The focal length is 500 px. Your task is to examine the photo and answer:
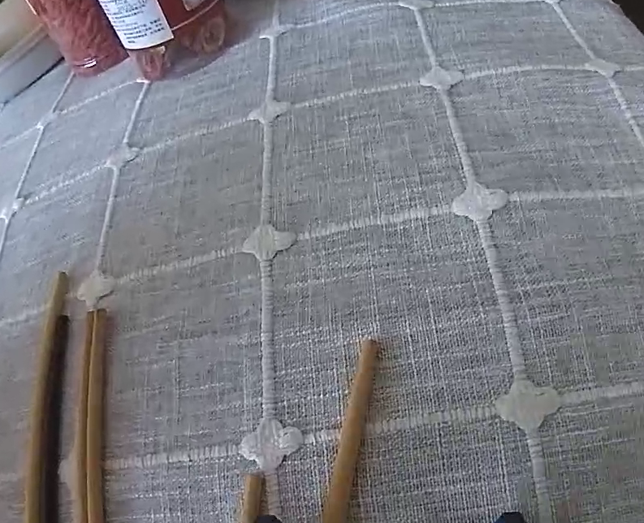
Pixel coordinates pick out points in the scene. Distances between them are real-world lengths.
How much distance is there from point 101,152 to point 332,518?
0.20 metres

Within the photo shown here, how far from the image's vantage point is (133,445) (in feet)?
0.47

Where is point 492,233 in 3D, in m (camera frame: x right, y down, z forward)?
(0.053, -0.010, 0.153)

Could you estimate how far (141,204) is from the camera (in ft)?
0.66

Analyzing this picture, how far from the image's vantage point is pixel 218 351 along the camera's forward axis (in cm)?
15.4

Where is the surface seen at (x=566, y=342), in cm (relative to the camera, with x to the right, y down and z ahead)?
(6.8, 2.0, 12.7)

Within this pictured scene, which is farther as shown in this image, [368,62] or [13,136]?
[13,136]

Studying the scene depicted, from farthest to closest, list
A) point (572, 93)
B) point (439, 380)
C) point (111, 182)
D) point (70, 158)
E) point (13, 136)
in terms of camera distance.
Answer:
point (13, 136) → point (70, 158) → point (111, 182) → point (572, 93) → point (439, 380)

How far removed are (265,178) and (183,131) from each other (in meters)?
0.06

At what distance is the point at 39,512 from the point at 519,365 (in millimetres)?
162

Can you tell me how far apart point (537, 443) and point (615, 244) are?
7.1cm

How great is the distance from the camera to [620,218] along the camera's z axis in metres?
0.14

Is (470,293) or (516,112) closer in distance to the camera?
(470,293)

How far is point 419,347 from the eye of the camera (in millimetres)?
137

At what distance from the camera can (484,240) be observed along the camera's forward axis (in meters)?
0.15

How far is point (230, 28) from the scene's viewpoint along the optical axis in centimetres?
26.3

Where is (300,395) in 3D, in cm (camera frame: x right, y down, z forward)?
(-0.6, 3.8, 13.9)

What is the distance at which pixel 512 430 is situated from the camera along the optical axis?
117 mm

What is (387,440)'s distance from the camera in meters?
0.12

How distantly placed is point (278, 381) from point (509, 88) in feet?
0.48

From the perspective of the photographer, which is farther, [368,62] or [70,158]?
[70,158]

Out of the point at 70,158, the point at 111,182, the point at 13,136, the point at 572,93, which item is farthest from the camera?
the point at 13,136

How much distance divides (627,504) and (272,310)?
118 mm
